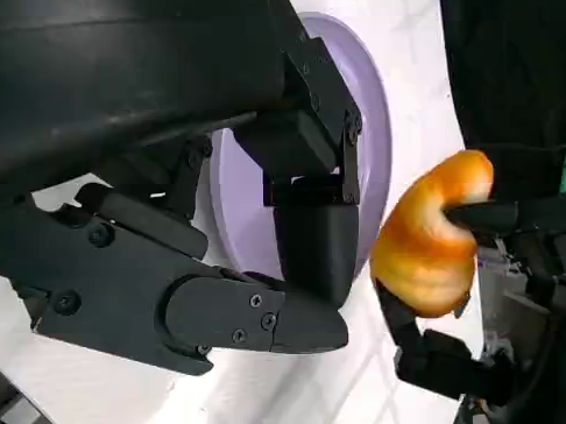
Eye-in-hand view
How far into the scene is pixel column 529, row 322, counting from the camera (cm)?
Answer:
21.6 cm
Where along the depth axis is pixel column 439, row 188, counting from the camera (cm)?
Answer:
22.7 cm
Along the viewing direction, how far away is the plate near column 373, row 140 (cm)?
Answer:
38.6 cm
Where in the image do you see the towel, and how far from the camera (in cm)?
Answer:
No towel visible
